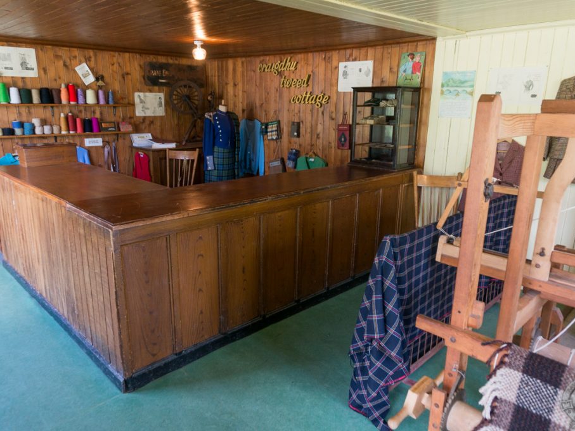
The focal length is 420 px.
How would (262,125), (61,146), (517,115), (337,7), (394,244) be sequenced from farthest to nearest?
(262,125) → (61,146) → (337,7) → (394,244) → (517,115)

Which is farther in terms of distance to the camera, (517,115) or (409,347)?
(409,347)

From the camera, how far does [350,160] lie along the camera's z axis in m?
4.54

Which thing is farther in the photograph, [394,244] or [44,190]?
[44,190]

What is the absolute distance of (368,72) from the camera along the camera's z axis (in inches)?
179

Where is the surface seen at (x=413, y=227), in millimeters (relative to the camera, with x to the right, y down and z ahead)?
(1257, 117, 4255)

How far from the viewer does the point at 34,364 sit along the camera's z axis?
258cm

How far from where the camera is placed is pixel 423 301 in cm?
233

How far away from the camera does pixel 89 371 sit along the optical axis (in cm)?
252

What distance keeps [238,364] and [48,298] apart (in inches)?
63.6

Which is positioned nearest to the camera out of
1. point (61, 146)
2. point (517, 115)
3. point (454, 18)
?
point (517, 115)

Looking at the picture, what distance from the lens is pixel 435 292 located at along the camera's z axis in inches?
96.5

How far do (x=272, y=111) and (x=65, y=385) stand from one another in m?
4.22

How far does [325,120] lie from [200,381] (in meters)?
3.50

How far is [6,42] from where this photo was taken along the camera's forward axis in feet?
15.4

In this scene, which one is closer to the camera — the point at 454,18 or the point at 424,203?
the point at 454,18

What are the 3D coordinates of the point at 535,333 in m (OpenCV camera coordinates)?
(0.88, 0.42, 1.52)

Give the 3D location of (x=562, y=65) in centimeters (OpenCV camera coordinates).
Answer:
(209, -114, 325)

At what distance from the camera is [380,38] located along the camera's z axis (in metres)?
4.16

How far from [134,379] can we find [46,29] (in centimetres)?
362

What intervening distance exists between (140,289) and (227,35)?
3.10 m

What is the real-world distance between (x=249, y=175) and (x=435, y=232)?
14.3 ft

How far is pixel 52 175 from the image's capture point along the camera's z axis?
3.47 metres
